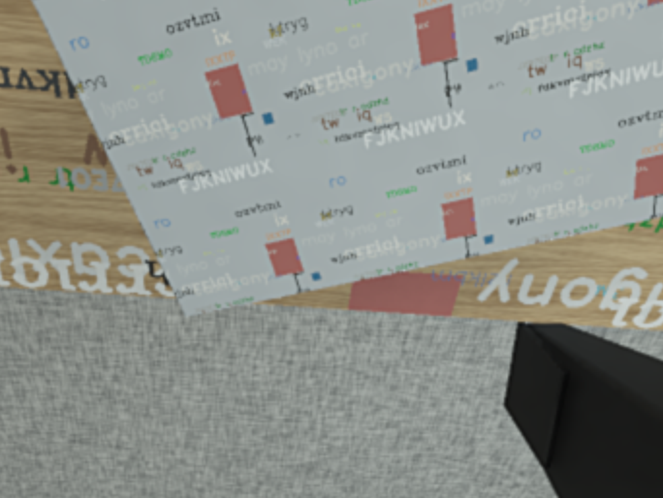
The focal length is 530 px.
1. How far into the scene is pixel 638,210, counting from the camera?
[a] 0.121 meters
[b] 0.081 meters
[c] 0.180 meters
c
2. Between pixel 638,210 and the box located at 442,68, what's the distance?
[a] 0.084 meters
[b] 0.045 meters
a
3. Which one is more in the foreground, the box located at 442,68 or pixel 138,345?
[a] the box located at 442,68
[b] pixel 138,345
a
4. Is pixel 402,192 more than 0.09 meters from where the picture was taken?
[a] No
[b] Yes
b
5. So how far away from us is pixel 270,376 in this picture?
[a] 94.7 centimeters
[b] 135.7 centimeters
b
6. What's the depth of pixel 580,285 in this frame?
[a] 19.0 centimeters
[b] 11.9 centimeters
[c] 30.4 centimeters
c
